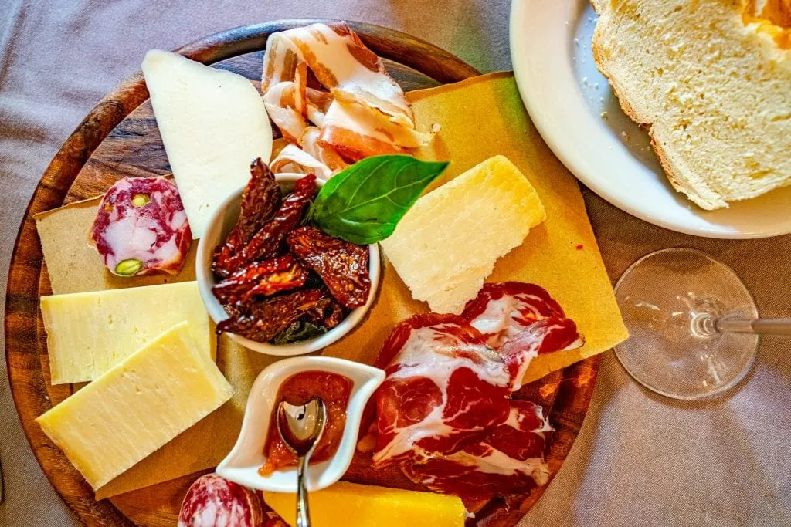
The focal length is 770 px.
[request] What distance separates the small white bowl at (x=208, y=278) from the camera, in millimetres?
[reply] The distance from the camera to the small white bowl at (x=208, y=278) is 346 mm.
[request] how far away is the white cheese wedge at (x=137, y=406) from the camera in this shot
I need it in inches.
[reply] From where the picture was taken, the white cheese wedge at (x=137, y=406) is about 15.1 in away.
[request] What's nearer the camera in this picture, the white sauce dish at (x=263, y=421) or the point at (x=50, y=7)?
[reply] The white sauce dish at (x=263, y=421) and the point at (x=50, y=7) differ in depth, and the closer of them is the white sauce dish at (x=263, y=421).
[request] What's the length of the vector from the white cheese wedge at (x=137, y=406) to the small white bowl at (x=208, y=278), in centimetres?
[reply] The segment joining the white cheese wedge at (x=137, y=406) and the small white bowl at (x=208, y=278) has a length of 8.6 cm.
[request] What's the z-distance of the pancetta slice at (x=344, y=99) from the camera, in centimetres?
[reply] From the viewpoint of this photo, the pancetta slice at (x=344, y=99) is 40.5 cm away.
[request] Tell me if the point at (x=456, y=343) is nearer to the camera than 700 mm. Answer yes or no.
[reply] Yes.
